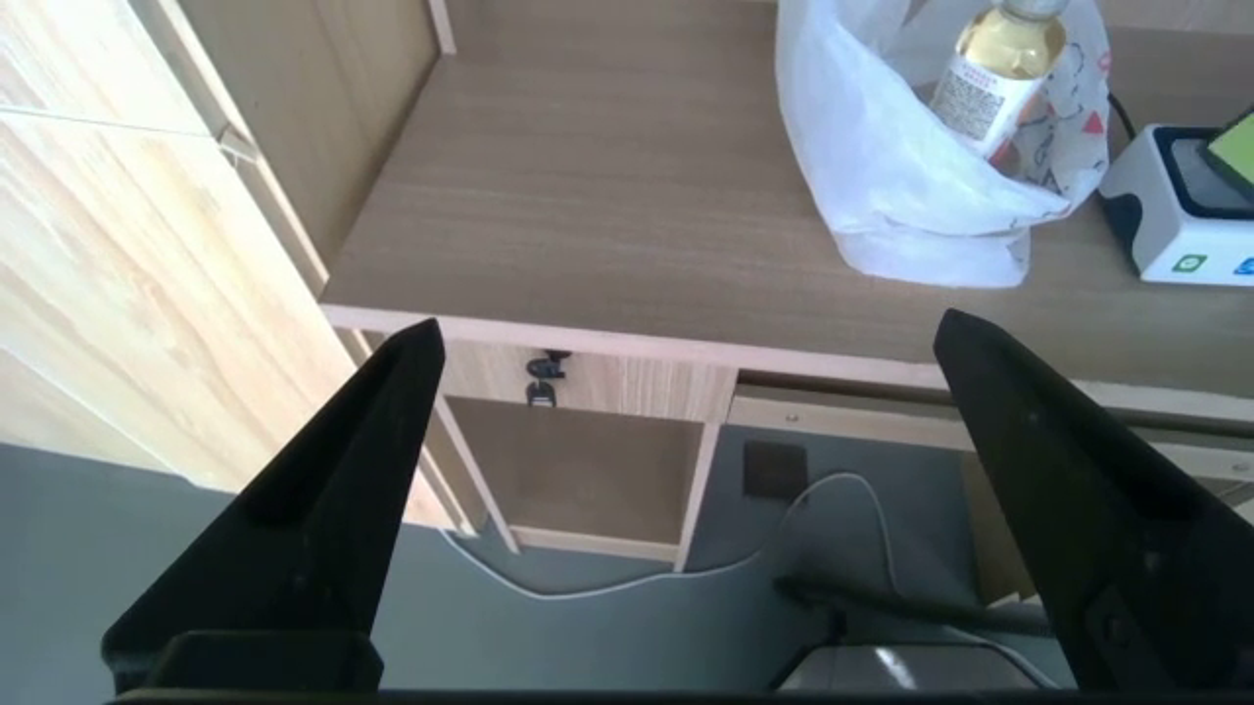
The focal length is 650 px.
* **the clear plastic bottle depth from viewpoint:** 43.2 cm.
